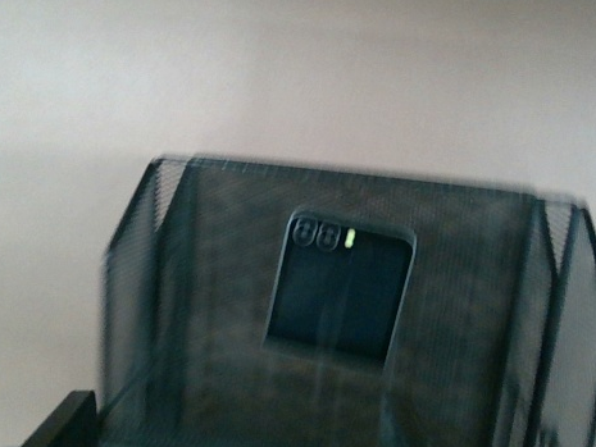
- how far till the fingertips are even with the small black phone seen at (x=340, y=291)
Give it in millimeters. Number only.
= 117
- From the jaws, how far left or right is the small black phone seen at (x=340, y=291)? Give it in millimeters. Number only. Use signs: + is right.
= 48
